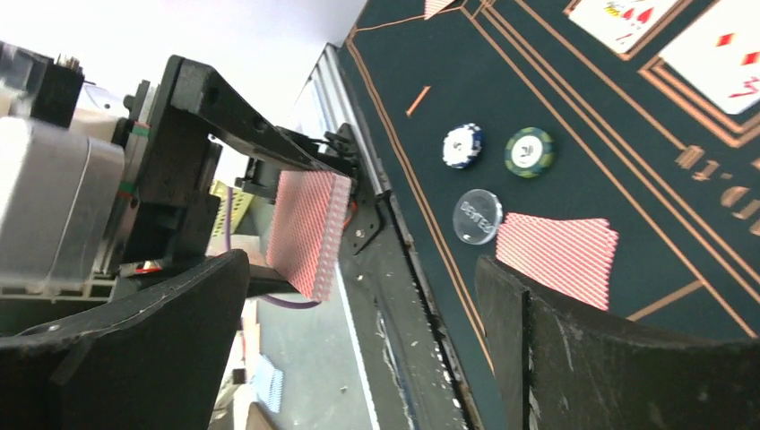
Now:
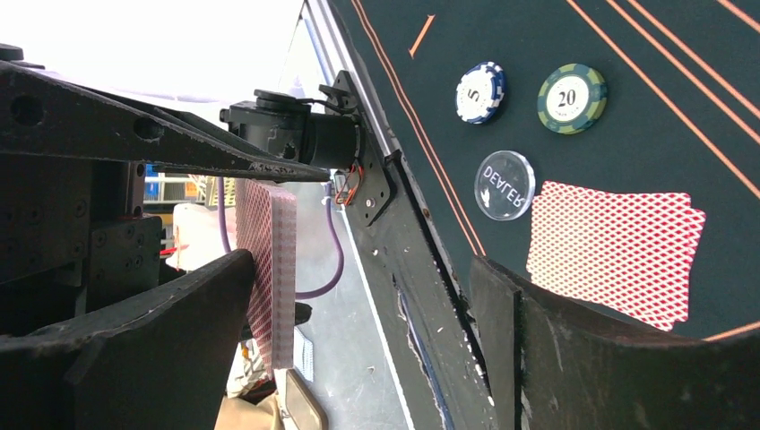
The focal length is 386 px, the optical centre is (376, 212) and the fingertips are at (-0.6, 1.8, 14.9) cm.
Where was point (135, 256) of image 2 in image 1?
[202, 219]
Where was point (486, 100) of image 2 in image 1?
[467, 150]
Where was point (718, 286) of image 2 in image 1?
[630, 285]
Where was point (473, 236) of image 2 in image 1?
[449, 258]
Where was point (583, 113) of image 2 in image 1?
[538, 162]
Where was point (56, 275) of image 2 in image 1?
[157, 215]
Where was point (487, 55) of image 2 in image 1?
[469, 118]
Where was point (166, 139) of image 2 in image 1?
[266, 132]
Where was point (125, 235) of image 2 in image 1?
[205, 202]
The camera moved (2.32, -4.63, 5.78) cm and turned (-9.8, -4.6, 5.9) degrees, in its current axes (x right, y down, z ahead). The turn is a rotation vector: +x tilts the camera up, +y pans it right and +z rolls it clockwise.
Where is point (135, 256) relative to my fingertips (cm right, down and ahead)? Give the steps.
Match in image 1: (202, 219)
Lens distortion: small
Without the rotation = (202, 219) rotated by (9.8, 4.6, -5.9) degrees = (235, 169)
Parallax in x = 235 − 135 = 100 px
Pixels from centre = 235 − 376 = -141 px
Depth = (focal length × move right − pixels from centre × move ahead) ÷ parallax = (386 × 2.32 − (-141) × 5.78) ÷ 100 = (895.52 − (-814.98)) ÷ 100 = 1710.5 ÷ 100 = 17.1 cm
Right of the camera = (x − centre x) × depth ÷ focal length = (135 − 376) × 17.1 ÷ 386 = -10.7 cm
Down from the camera = (y − centre y) × depth ÷ focal length = (256 − 212) × 17.1 ÷ 386 = 1.9 cm
From the fingertips = (right, down, depth) − fingertips = (-10.7, 1.9, 17.1) − (-0.6, 1.8, 14.9) = (-10.1, 0.1, 2.2) cm
Between the fingers? no
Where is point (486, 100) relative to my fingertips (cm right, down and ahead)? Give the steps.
Match in image 1: (467, 150)
Lens distortion: small
Without the rotation = (467, 150) rotated by (9.8, 4.6, -5.9) degrees = (495, 66)
Parallax in y = 66 − 100 = -34 px
Pixels from centre = 66 − 212 = -146 px
Depth = (focal length × move down − pixels from centre × move ahead) ÷ parallax = (386 × (-4.63) − (-146) × 5.78) ÷ (-34) = (-1787.18 − (-843.88)) ÷ (-34) = -943.3 ÷ (-34) = 27.7 cm
Right of the camera = (x − centre x) × depth ÷ focal length = (486 − 376) × 27.7 ÷ 386 = 7.9 cm
Down from the camera = (y − centre y) × depth ÷ focal length = (100 − 212) × 27.7 ÷ 386 = -8.0 cm
From the fingertips = (right, down, depth) − fingertips = (7.9, -8.0, 27.7) − (-0.6, 1.8, 14.9) = (8.5, -9.8, 12.8) cm
Between the fingers? no
